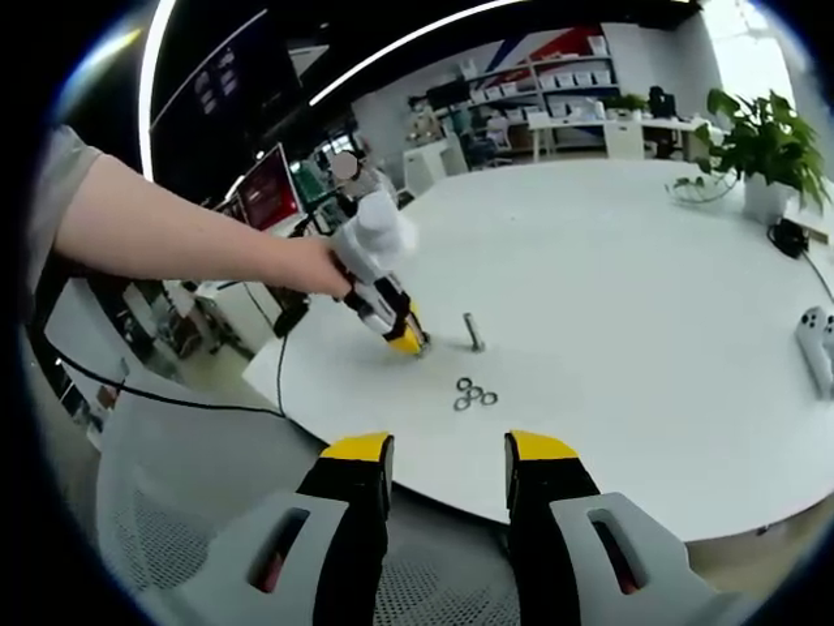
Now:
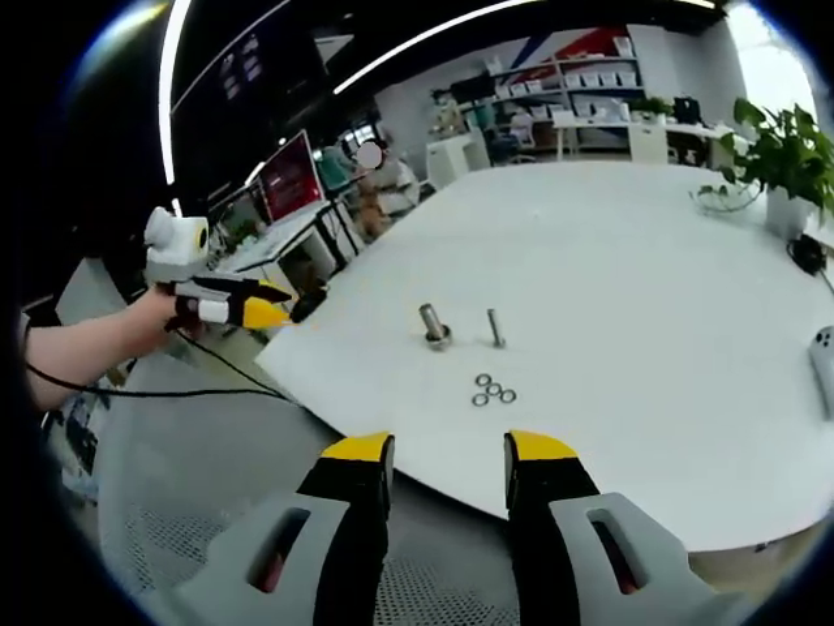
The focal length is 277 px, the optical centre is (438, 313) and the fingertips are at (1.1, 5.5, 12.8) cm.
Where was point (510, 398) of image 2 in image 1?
[491, 400]
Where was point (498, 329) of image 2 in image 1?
[476, 332]
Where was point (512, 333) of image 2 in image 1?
[491, 335]
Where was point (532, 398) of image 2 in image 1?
[512, 400]
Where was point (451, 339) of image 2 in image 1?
[431, 345]
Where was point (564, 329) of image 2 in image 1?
[543, 328]
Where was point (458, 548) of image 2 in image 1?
[453, 552]
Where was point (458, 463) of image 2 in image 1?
[447, 468]
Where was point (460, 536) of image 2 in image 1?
[455, 541]
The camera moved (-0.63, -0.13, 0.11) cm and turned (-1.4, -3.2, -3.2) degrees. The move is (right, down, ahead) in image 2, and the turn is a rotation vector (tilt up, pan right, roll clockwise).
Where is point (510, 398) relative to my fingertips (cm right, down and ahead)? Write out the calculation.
Same point in image 1: (491, 400)
Lens distortion: small
Corrected for the turn = (491, 400) rotated by (1.4, 3.2, 3.2) degrees = (502, 397)
Shift in x = 502 - 510 = -8 px, too small to triangulate
Depth by eye ≈ 28.8 cm
Right of the camera ≈ 7.9 cm
Down from the camera ≈ 9.4 cm
From the fingertips = (right, down, depth) - fingertips = (7.9, 9.4, 28.8) - (1.1, 5.5, 12.8) = (6.8, 3.9, 16.0) cm
Between the fingers? no
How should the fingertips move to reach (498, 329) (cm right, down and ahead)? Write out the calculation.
Same point in image 1: (476, 332)
Lens distortion: small
Corrected for the turn = (476, 332) rotated by (1.4, 3.2, 3.2) degrees = (491, 328)
Shift in x = 491 - 498 = -7 px, too small to triangulate
Depth by eye ≈ 33.1 cm
Right of the camera ≈ 7.3 cm
Down from the camera ≈ 2.0 cm
From the fingertips = (right, down, depth) - fingertips = (7.3, 2.0, 33.1) - (1.1, 5.5, 12.8) = (6.2, -3.5, 20.3) cm
Between the fingers? no
